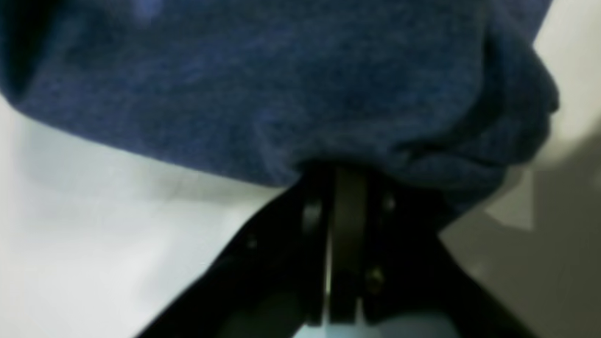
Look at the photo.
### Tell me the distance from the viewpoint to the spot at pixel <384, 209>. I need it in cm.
About 9.0 centimeters.

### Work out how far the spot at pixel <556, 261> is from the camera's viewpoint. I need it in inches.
About 4.5 inches.

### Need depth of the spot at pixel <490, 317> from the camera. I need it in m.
About 0.061 meters.

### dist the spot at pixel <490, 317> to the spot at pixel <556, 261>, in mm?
About 72 millimeters.

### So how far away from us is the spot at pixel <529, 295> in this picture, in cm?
About 11.5 centimeters.

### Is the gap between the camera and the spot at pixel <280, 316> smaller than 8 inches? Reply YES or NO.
YES.

